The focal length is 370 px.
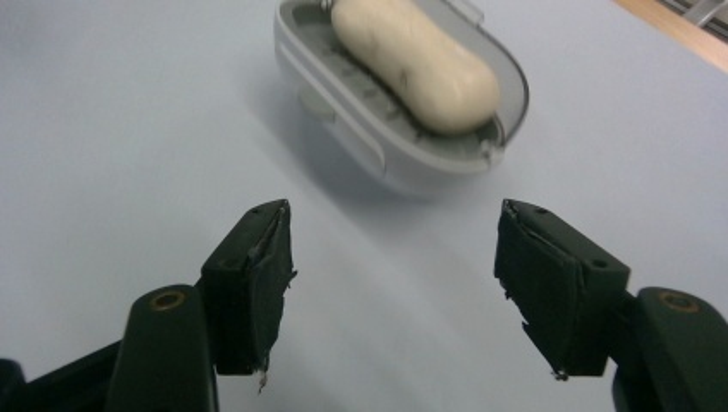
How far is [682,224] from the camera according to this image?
0.679 feet

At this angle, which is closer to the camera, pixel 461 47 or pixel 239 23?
pixel 461 47

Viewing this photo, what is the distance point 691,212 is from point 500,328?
0.137 meters

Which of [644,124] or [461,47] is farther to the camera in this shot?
[644,124]

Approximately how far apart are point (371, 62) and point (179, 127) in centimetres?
11.7

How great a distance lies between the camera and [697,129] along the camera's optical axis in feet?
0.768

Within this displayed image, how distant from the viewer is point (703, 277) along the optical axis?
0.194m

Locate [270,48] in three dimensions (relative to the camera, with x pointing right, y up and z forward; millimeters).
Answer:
(-60, 101, 240)

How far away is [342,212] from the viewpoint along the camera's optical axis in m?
0.198

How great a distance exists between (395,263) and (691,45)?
27.1cm

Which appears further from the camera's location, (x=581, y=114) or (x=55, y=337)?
(x=581, y=114)

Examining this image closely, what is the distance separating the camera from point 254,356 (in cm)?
7.1

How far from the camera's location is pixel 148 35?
0.782 ft

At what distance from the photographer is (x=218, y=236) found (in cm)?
19.0

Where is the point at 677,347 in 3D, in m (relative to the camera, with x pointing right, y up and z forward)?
(0.046, -0.021, 0.054)

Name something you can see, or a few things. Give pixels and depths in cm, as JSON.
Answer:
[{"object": "soap", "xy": [412, 59], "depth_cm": 16.9}]

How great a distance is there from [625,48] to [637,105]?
49 millimetres

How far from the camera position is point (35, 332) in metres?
0.168
